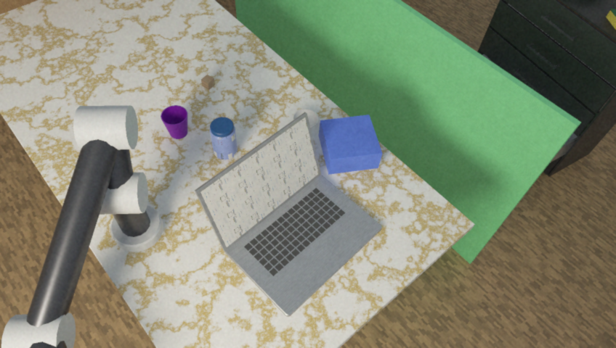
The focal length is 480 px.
> How far apart, point to point, are the box @ x=349, y=144 and the jar @ x=224, y=138, in metres?
0.3 metres
> how far apart the cup @ x=176, y=117 and the spot at pixel x=317, y=253
(A) 1.0 metres
(B) 0.6 metres
(B)
> quick q: the cup @ x=176, y=117 under 0.6 metres from the cam?
(A) Yes
(B) No
(B)
> I'm checking: the block @ x=208, y=82 further than 3 metres from the camera?
(A) No
(B) Yes
(A)
> When you look at this picture and think about how far things are from the camera, which would you say is nearer, the jar @ x=224, y=138 or the spot at pixel x=71, y=340?
(A) the jar @ x=224, y=138
(B) the spot at pixel x=71, y=340
(B)
